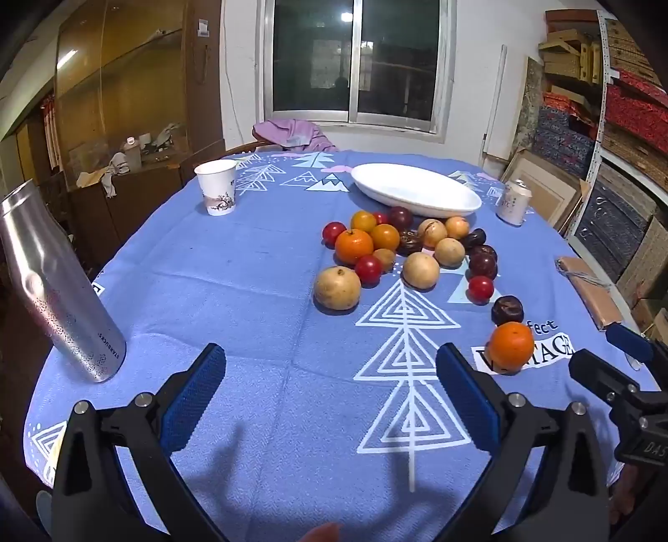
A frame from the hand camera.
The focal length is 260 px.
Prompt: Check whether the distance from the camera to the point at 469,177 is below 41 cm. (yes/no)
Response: no

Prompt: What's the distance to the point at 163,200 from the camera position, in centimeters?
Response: approx. 102.3 cm

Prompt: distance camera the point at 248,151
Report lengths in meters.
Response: approx. 1.159 m

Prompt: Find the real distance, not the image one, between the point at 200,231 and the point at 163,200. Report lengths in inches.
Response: approx. 37.4 in

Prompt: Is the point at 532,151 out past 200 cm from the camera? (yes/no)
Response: no

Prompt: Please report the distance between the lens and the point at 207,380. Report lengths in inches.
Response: approx. 3.5 in

